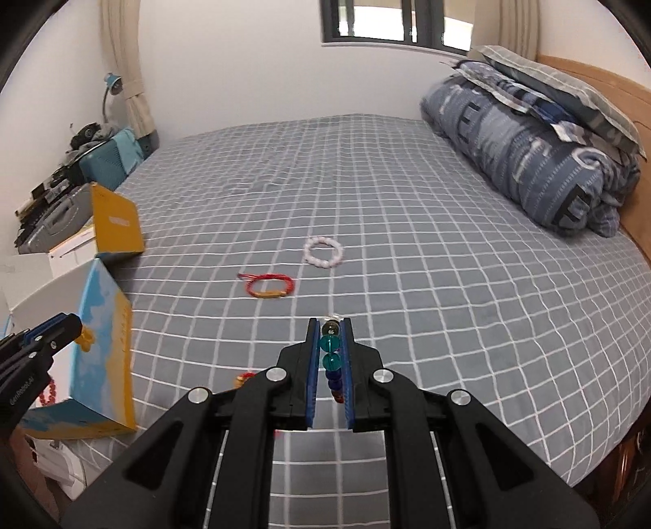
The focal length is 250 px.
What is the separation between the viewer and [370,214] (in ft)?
1.714

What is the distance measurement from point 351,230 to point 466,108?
2.160ft

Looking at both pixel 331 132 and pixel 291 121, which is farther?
pixel 291 121

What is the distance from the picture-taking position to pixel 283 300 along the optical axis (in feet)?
1.135

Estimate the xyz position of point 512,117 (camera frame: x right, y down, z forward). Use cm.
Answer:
(51.5, -42.3, 48.5)

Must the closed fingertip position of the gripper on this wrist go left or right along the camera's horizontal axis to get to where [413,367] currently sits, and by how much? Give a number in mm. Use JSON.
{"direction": "right", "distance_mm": 94}

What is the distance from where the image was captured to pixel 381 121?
978 mm

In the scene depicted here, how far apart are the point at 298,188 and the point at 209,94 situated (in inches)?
34.44

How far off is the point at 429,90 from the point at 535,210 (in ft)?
2.551

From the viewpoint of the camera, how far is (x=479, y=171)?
2.368ft

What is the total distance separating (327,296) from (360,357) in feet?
0.873

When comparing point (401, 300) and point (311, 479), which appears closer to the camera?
point (311, 479)

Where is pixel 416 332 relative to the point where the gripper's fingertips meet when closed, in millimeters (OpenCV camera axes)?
(105, 49, 171)

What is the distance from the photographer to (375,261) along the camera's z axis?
0.402 meters

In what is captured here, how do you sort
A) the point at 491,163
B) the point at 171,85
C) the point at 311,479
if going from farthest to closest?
the point at 171,85 → the point at 491,163 → the point at 311,479

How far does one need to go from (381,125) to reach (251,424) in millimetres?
1134

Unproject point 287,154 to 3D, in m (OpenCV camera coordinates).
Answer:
(-0.166, -0.398, 0.834)

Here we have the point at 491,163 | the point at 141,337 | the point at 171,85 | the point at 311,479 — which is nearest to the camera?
the point at 311,479

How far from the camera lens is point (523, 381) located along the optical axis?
226 millimetres

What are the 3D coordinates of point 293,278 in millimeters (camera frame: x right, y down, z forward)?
(-60, 19, 382)

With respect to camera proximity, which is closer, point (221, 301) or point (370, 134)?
point (221, 301)

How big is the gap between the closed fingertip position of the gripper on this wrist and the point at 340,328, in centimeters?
1.6

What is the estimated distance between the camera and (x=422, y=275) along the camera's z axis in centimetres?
37.1

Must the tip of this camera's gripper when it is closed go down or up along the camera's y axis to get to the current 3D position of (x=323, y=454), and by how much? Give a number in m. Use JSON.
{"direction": "down", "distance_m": 0.150}

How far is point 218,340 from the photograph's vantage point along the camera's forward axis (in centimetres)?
29.8

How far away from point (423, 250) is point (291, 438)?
1.167 feet

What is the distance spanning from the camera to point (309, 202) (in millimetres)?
576
